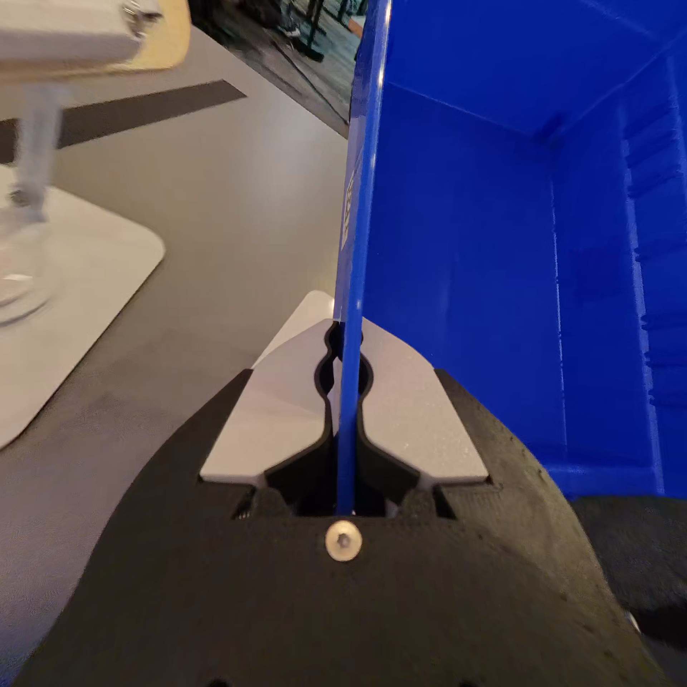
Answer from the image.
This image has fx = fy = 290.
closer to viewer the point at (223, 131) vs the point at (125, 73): The point at (125, 73).
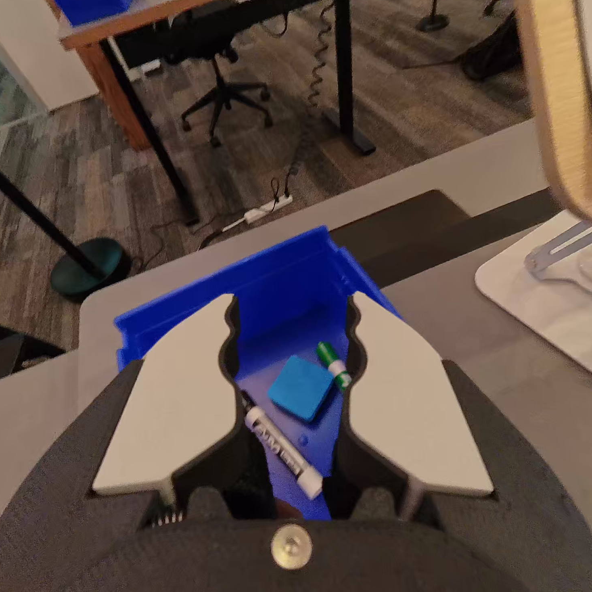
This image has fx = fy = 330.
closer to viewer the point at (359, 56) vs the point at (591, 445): The point at (591, 445).
